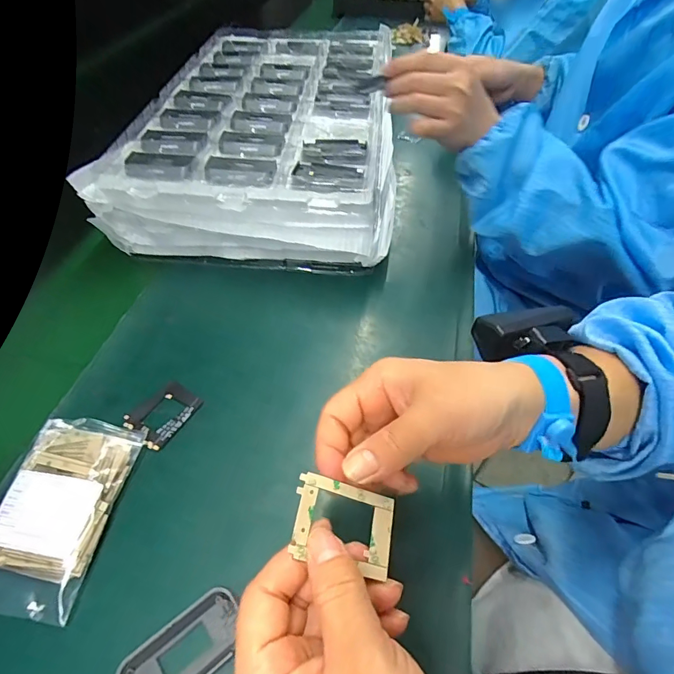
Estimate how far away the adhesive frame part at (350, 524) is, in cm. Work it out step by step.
Endpoints: (295, 514), (391, 539)
Physical size ≈ 5.0 cm
Size in pixels = sqrt((391 - 295)^2 + (539 - 514)^2) = 99 px
Focal length ≈ 420 px
Depth = focal length * physical size / size in pixels = 420 * 5.0 / 99 = 21.2 cm
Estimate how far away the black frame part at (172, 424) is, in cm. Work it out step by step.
Endpoints: (195, 395), (147, 448)
Physical size ≈ 6.2 cm
Size in pixels = sqrt((195 - 147)^2 + (448 - 395)^2) = 72 px
Depth = focal length * physical size / size in pixels = 420 * 6.2 / 72 = 36.2 cm
